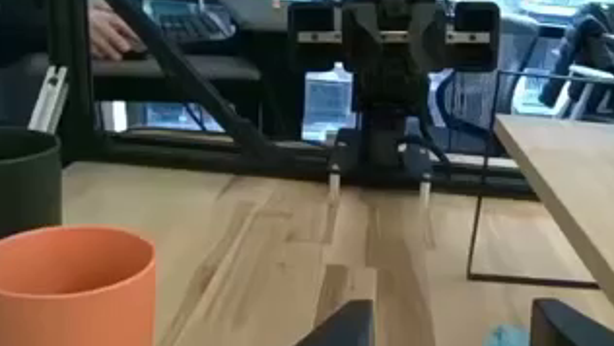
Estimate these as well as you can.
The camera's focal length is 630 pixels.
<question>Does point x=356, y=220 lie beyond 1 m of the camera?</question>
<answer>no</answer>
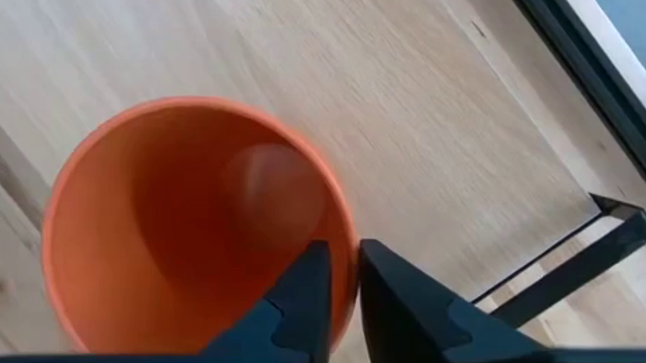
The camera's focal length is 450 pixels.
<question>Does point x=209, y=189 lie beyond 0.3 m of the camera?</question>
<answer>no</answer>
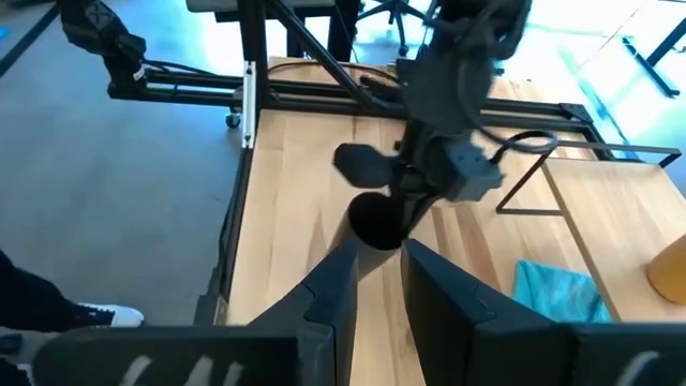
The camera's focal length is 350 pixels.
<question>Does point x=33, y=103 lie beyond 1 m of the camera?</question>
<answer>yes</answer>
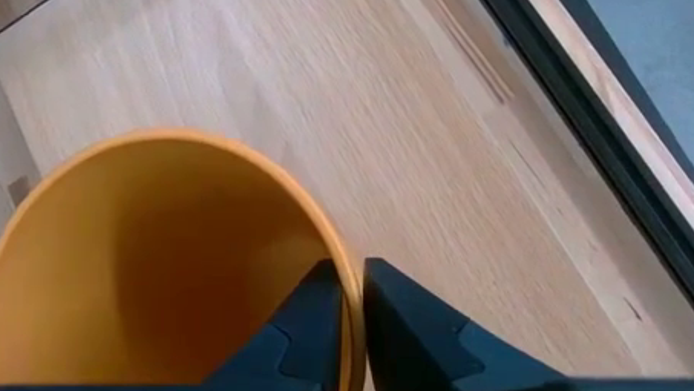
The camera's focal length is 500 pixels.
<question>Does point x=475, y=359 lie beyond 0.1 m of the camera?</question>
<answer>no</answer>
